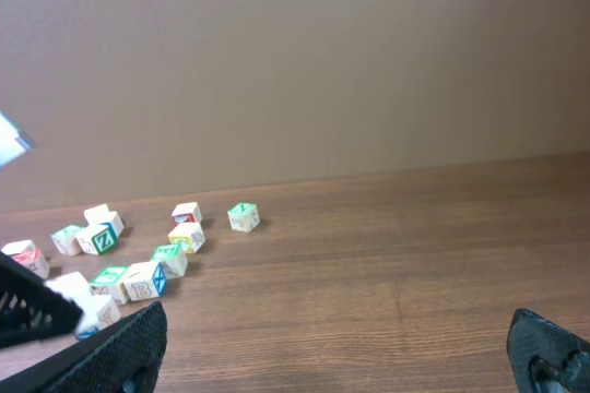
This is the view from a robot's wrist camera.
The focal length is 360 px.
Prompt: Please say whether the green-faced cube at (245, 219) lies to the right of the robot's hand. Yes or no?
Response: No.

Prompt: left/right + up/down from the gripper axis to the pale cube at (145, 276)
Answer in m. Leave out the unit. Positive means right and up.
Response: (-0.205, -0.163)

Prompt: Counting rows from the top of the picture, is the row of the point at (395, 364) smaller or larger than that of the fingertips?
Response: Larger.

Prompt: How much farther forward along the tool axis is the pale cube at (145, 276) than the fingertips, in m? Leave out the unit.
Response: 0.232

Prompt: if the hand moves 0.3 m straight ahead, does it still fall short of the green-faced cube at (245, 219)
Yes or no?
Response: Yes.

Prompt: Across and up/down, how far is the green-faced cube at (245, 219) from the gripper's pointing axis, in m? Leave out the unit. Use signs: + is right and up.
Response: (-0.129, -0.162)

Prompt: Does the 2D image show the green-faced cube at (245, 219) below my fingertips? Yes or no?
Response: No.

